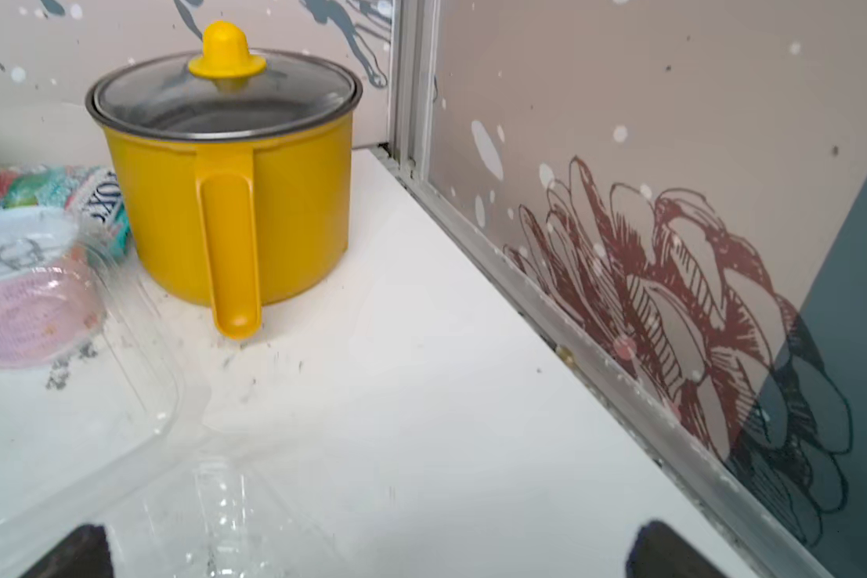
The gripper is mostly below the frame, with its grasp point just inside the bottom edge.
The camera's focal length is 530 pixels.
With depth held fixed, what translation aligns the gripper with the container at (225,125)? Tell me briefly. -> Roughly 0.082 m to the left and 0.015 m up.
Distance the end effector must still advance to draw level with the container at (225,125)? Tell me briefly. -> Still 0.223 m.
